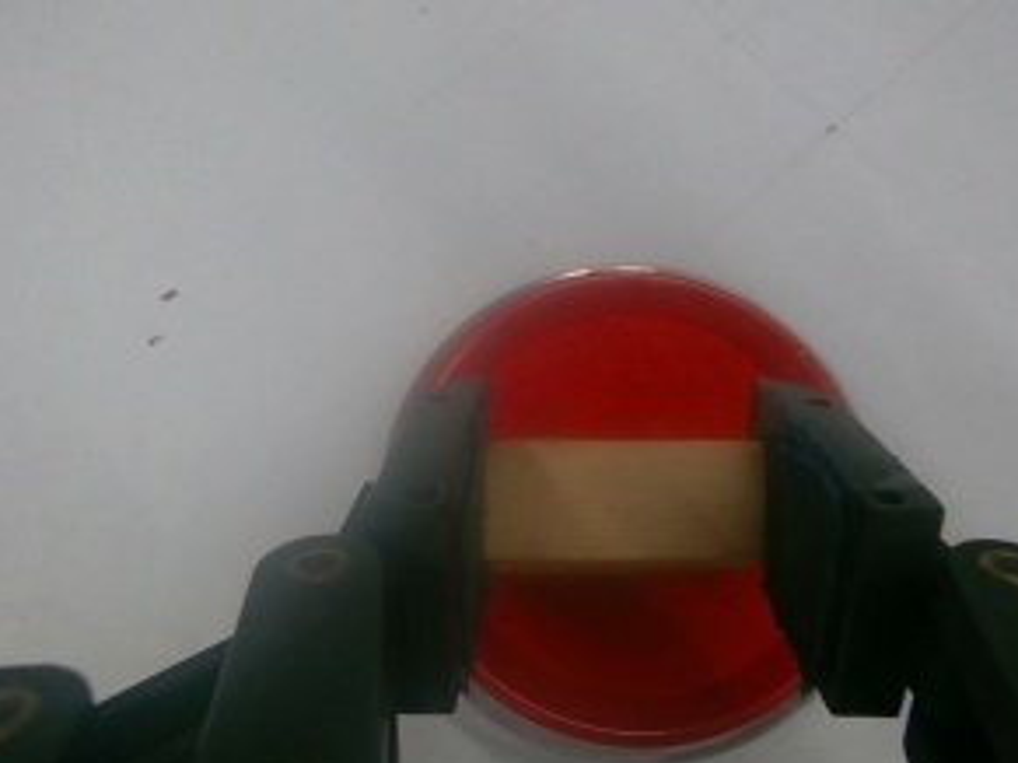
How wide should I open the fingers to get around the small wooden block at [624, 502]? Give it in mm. Somewhere near 15 millimeters.
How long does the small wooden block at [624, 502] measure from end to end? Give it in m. About 0.031 meters.
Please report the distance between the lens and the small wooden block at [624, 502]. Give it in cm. Around 8.6 centimeters.
